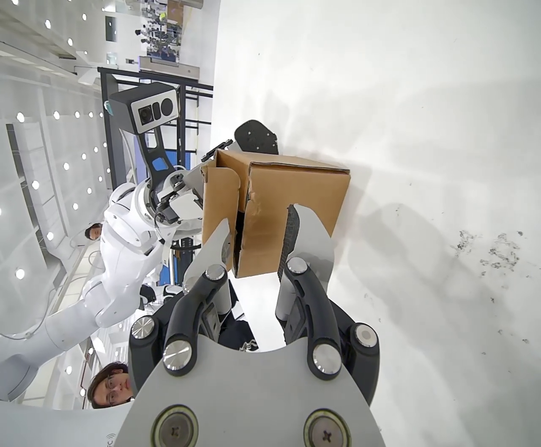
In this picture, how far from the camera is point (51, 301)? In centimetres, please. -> 386.7 centimetres
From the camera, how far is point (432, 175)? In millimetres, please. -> 99 millimetres
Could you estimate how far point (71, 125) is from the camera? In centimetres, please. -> 436.1 centimetres
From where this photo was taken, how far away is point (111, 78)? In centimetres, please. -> 109.7 centimetres
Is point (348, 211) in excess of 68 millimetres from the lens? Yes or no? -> yes
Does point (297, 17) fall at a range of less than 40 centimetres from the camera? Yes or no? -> yes
